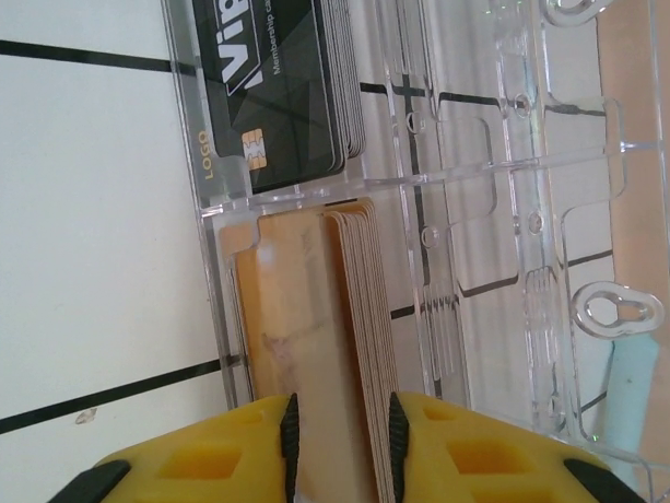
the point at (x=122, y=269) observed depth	12.9 centimeters
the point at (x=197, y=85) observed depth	13.8 centimeters
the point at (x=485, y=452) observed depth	7.0 centimeters
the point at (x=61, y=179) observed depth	12.1 centimeters
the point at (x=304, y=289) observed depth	11.0 centimeters
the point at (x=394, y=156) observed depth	19.3 centimeters
